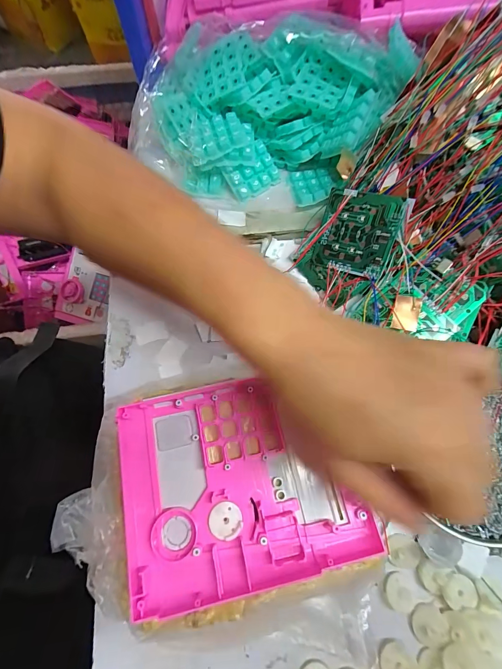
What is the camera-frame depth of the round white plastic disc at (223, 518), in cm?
21.4
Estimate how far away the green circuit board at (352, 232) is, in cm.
29.0
